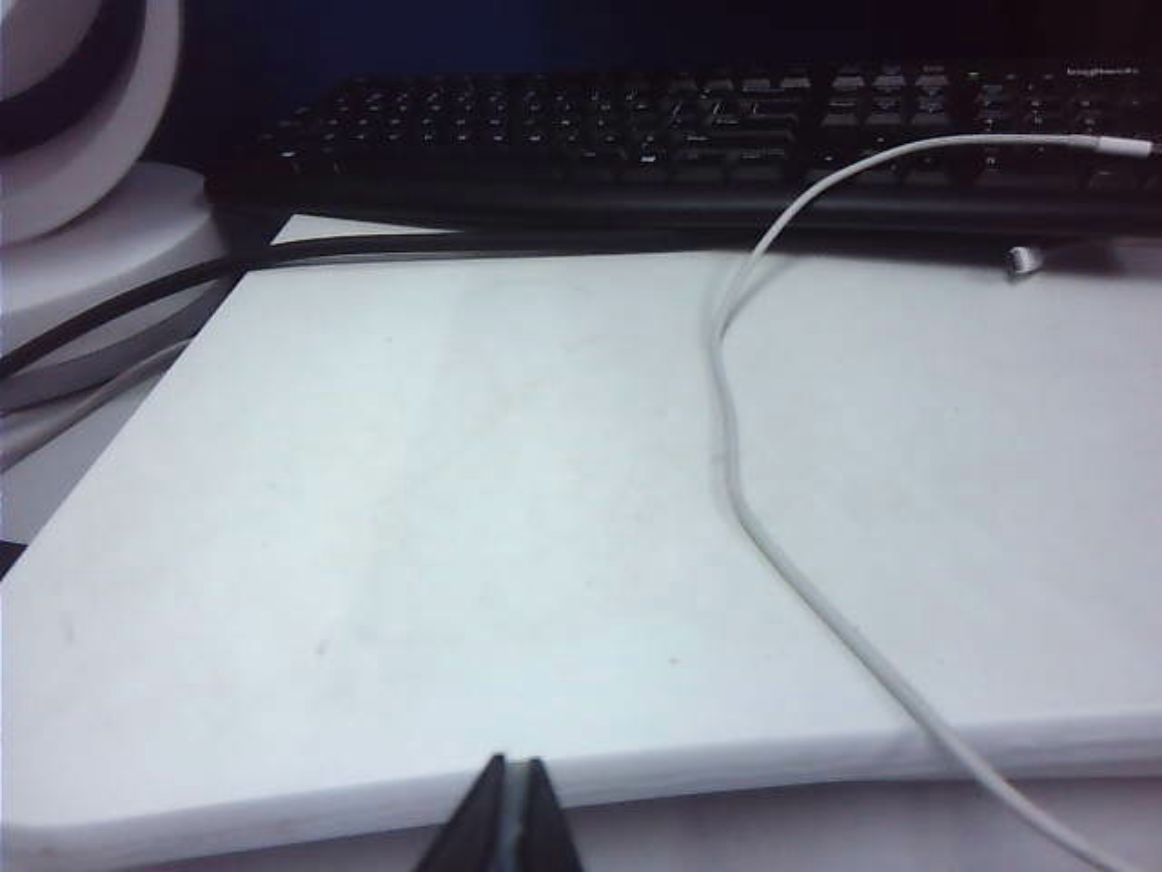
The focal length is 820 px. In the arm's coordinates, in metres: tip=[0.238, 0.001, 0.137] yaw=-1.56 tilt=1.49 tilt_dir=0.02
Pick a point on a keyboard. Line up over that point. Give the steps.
Keyboard: at (690, 128)
Spot straight below the gripper: below the picture
Offset right in the picture ≈ 0.048 m
Offset up in the picture ≈ 0.336 m
Picture right, in the arm's axes = (cos(yaw), sin(yaw)) = (cos(-1.56), sin(-1.56)) = (0.011, -1.000)
Picture up, in the arm's axes = (-sin(yaw), cos(yaw)) = (1.000, 0.011)
Move = offset right × picture right + offset up × picture up = 0.048 × (0.011, -1.000) + 0.336 × (1.000, 0.011) = (0.337, -0.044) m
Goal = tip + move = (0.238, 0.001) + (0.337, -0.044) = (0.575, -0.043) m
Distance to move = √(0.337² + (-0.044)²) = 0.340 m
Lined up before moving (within 0.02 m)? 0.340 ≥ 0.02, so no
